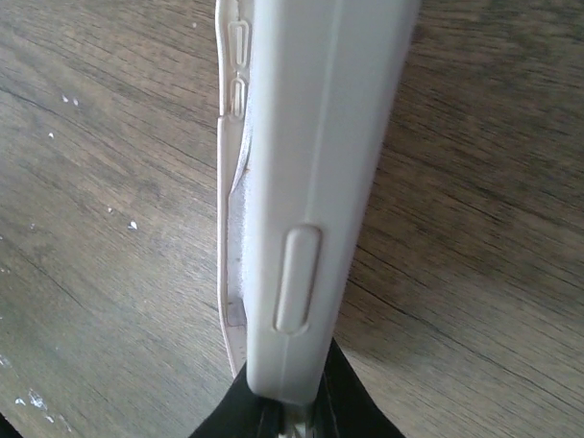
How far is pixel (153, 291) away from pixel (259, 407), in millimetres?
Around 135 mm.
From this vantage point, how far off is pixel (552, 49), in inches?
The depth is 3.3 in.
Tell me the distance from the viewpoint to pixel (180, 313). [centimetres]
Close to 17.4 cm.
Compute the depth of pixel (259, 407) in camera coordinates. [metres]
Roughly 0.061 m from the viewpoint.
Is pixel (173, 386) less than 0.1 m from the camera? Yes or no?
no
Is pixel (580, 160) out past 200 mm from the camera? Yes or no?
no
